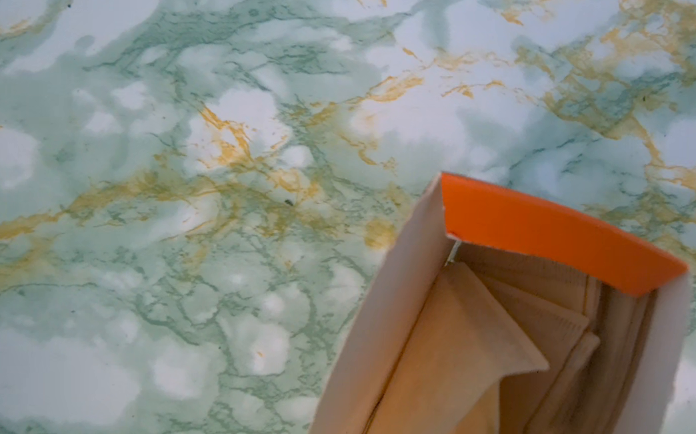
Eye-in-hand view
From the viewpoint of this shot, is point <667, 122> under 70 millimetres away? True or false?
false
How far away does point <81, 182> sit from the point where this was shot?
around 270 millimetres
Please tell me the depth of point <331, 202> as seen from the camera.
around 223 millimetres
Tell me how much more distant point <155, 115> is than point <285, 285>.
around 39 millimetres
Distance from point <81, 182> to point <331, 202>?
around 126 millimetres
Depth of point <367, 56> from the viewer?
around 229 millimetres
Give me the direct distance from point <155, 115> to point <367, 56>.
around 109 millimetres
